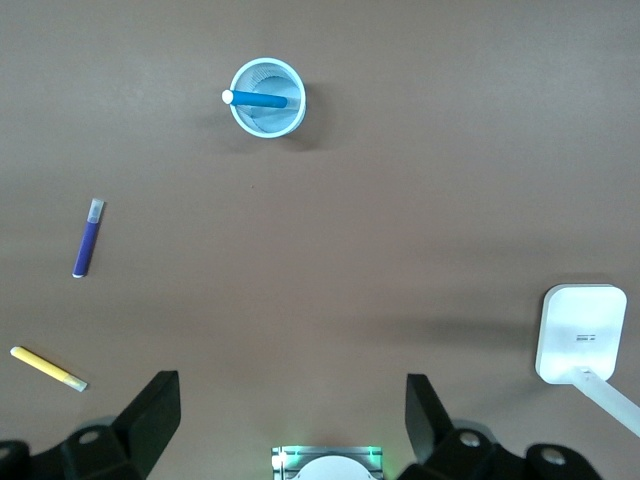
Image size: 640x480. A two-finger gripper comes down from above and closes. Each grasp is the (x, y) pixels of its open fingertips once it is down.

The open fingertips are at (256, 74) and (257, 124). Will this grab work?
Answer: No

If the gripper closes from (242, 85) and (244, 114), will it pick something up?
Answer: Yes

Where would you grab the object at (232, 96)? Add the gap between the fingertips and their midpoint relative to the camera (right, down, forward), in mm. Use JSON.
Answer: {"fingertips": [[250, 86], [253, 111]], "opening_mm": 29, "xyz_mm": [-85, -173, 469]}

